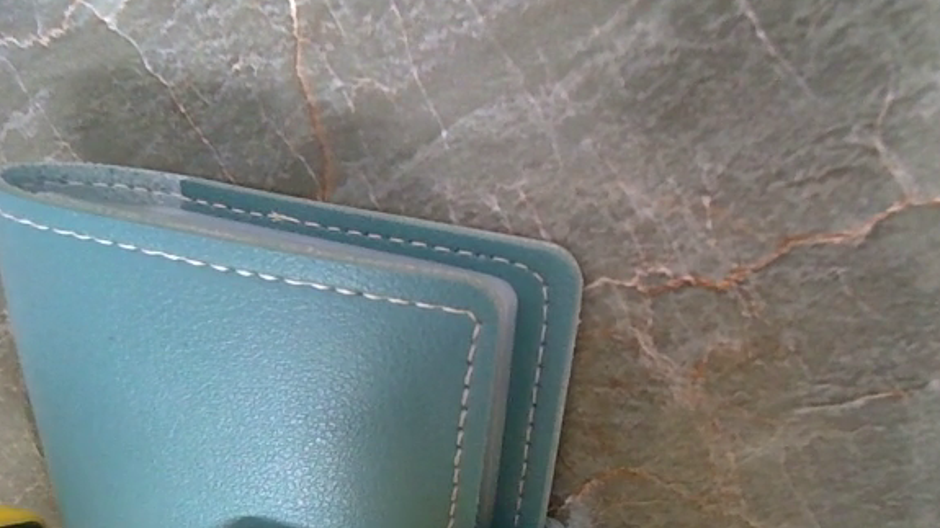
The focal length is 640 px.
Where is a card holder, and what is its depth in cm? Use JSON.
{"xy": [299, 388], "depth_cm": 7.8}
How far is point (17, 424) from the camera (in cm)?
12.8
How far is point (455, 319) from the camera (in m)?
0.073
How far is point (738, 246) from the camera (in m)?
0.073
